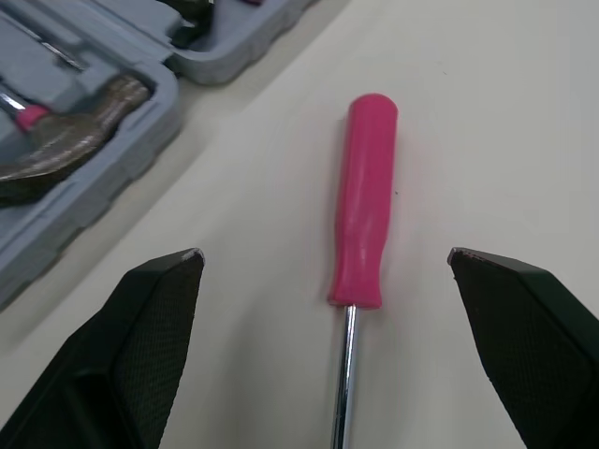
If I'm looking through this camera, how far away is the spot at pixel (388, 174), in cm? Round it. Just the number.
14
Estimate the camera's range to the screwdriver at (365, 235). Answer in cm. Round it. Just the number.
13
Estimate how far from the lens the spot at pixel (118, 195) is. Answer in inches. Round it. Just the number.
5
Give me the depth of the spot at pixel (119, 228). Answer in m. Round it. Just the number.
0.13
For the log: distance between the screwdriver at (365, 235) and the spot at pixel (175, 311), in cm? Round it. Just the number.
7
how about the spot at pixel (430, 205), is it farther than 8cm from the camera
yes
